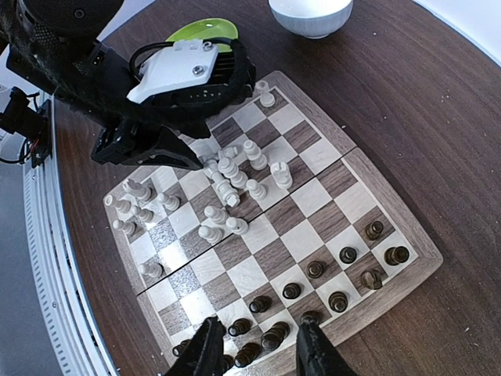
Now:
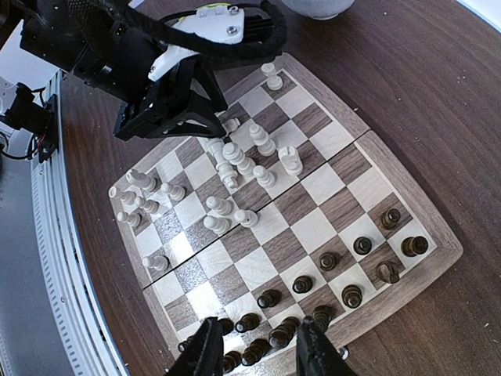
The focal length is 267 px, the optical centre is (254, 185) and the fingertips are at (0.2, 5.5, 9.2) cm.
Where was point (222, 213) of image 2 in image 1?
[219, 222]
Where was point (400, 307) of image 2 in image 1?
[383, 312]
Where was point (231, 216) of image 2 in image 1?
[224, 226]
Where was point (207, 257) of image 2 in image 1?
[201, 265]
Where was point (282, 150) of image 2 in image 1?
[274, 165]
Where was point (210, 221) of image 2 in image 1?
[204, 230]
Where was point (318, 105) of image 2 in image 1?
[308, 122]
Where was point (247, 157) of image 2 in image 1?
[240, 170]
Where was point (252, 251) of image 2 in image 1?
[244, 260]
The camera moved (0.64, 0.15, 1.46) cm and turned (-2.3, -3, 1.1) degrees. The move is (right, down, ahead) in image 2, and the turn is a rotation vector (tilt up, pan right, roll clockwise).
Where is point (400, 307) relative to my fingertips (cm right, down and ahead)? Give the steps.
In image 1: (383, 312)
Lens distortion: too large to triangulate
Depth by eye: about 18.1 cm
Right of the camera: about 12.0 cm
Down from the camera: about 10.0 cm
Offset = (right, down, depth) - fingertips = (12.0, 10.0, 18.1) - (0.2, 5.5, 9.2) = (11.8, 4.5, 8.9) cm
Between the fingers? no
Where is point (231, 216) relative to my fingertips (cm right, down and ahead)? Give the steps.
In image 1: (224, 226)
Lens distortion: small
Without the rotation = (224, 226) rotated by (2.3, 3, -1.1) degrees = (239, 215)
Parallax in x = 239 - 231 = 8 px, too small to triangulate
Depth by eye: about 25.0 cm
Right of the camera = (x - centre x) * depth / focal length = (231 - 254) * 25.0 / 267 = -2.2 cm
Down from the camera = (y - centre y) * depth / focal length = (216 - 185) * 25.0 / 267 = 2.9 cm
Offset = (right, down, depth) - fingertips = (-2.2, 2.9, 25.0) - (0.2, 5.5, 9.2) = (-2.4, -2.6, 15.8) cm
Between the fingers? no
